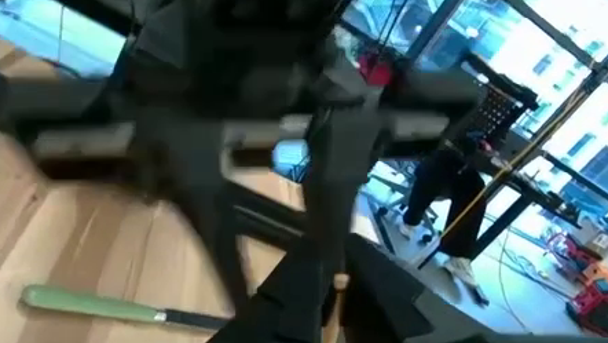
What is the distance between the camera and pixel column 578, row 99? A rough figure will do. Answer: 3.8 m.
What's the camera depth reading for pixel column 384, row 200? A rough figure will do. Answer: 3.3 m.
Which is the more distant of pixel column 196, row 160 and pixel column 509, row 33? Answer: Pixel column 509, row 33.
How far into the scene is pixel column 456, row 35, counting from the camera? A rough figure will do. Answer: 3.5 m.
